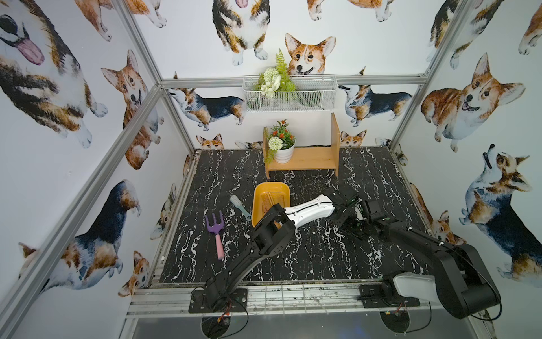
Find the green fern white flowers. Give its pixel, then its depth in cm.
(272, 80), 80.7 cm
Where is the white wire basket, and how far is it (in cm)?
(312, 93), 86.2 cm
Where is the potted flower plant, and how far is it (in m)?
(281, 141), 0.960 m
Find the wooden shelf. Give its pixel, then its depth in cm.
(276, 158), 103.2 cm
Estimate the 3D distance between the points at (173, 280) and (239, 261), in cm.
37.0
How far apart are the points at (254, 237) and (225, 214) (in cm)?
40.1
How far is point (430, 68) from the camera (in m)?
0.91
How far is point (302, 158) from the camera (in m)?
1.10
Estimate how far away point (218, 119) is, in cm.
111.2
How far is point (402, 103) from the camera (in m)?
1.07
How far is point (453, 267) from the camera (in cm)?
43.4
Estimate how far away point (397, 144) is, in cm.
123.7
